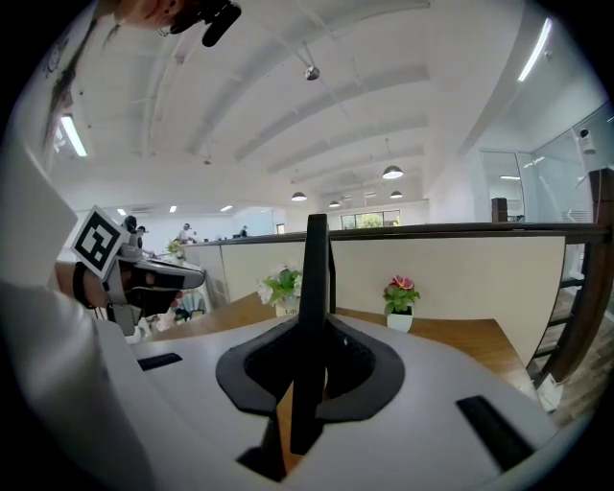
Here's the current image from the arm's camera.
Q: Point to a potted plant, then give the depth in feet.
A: [402, 299], 1.1 feet
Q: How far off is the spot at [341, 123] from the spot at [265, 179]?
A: 10.5 feet.
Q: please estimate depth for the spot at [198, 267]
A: 3.5 feet.
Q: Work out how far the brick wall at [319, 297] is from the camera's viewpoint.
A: I'd need a view that shows the brick wall, and this one doesn't.
